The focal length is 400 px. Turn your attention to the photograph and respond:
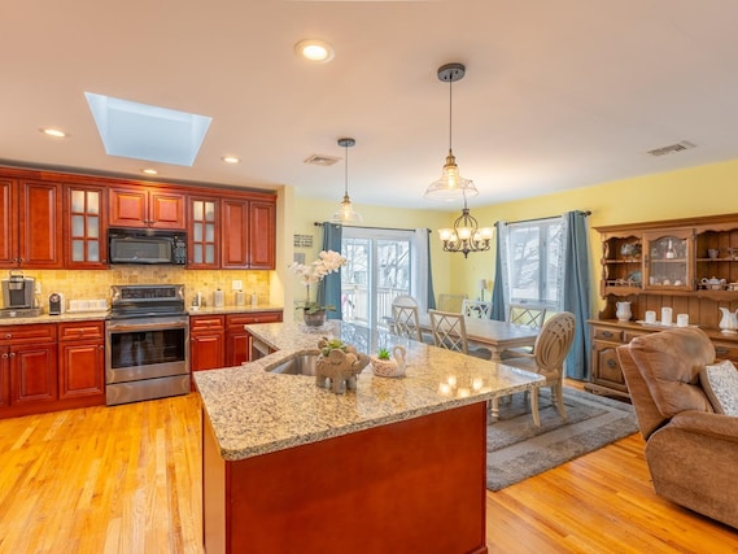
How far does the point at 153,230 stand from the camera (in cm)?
432

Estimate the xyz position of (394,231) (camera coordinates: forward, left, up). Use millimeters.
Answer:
(6488, -424, 743)

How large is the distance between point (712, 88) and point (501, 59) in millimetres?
1389

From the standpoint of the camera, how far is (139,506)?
7.55 feet

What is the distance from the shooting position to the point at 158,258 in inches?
171

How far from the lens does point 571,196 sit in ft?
16.9

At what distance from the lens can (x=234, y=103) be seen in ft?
8.12

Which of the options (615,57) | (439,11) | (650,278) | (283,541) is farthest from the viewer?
(650,278)

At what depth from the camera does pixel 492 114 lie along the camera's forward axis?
265 cm

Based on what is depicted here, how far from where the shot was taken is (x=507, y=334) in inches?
148

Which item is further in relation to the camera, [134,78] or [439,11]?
[134,78]

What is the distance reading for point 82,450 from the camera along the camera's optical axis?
2.99 meters

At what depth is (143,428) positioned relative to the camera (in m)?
3.40

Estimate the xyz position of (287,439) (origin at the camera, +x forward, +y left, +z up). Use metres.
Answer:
(1.23, 0.25, -0.50)

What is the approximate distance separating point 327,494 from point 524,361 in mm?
2747

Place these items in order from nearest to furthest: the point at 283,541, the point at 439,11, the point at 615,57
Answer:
the point at 283,541
the point at 439,11
the point at 615,57

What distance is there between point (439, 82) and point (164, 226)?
3.50 m

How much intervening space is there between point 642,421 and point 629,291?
2275 millimetres

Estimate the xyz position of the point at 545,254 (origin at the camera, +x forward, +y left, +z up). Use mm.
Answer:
(5528, -2451, 307)

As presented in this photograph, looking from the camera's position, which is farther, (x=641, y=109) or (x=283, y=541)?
(x=641, y=109)

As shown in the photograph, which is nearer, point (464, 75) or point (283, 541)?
point (283, 541)

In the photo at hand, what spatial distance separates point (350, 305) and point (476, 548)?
4558 millimetres

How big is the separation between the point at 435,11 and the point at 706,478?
2.73m
